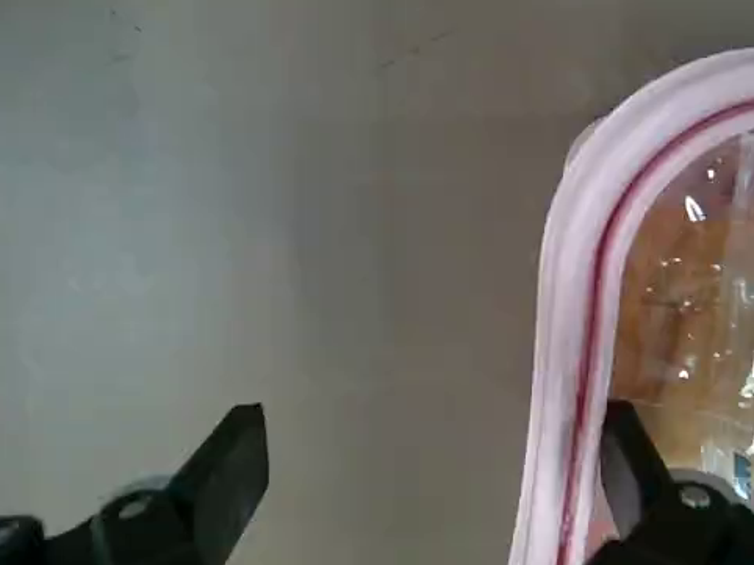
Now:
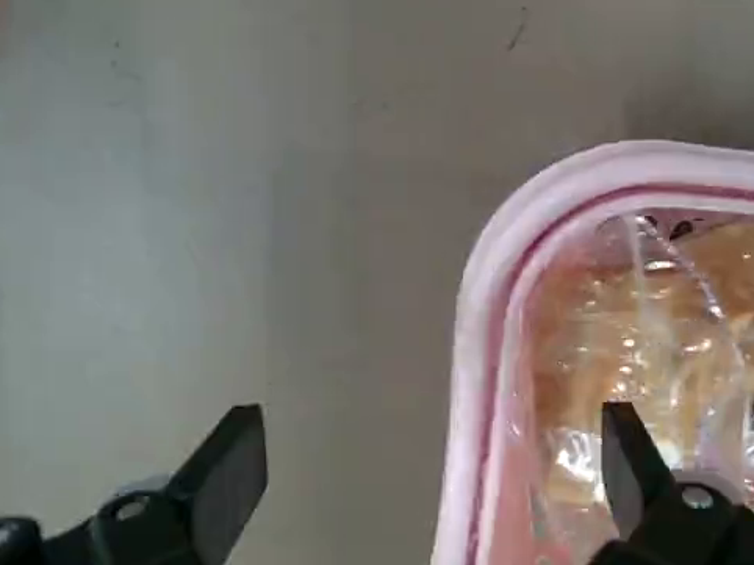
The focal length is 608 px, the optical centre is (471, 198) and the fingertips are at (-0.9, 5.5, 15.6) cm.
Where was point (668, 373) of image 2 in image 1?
out of view
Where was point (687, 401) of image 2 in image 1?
out of view
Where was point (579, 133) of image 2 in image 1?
[627, 75]
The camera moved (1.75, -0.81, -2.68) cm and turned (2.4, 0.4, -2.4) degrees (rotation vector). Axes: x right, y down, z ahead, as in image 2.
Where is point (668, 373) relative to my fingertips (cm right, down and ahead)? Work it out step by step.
Same point in image 1: out of view, so can't triangulate
Estimated depth ~ 23.3 cm
Right of the camera = (x - centre x) * depth / focal length = (668 - 471) * 23.3 / 608 = 7.5 cm
Down from the camera = (y - centre y) * depth / focal length = (373 - 198) * 23.3 / 608 = 6.7 cm
Offset = (right, down, depth) - fingertips = (7.5, 6.7, 23.3) - (-0.9, 5.5, 15.6) = (8.4, 1.2, 7.7) cm
Would the fingertips close on that exact spot? no
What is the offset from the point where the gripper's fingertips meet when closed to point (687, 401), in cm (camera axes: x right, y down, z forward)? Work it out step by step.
Same point in image 1: out of view, so can't triangulate
Estimated depth ~ 23.7 cm
Right of the camera = (x - centre x) * depth / focal length = (687 - 471) * 23.7 / 608 = 8.4 cm
Down from the camera = (y - centre y) * depth / focal length = (401 - 198) * 23.7 / 608 = 7.9 cm
Offset = (right, down, depth) - fingertips = (8.4, 7.9, 23.7) - (-0.9, 5.5, 15.6) = (9.3, 2.4, 8.1) cm
Would the fingertips close on that exact spot? no
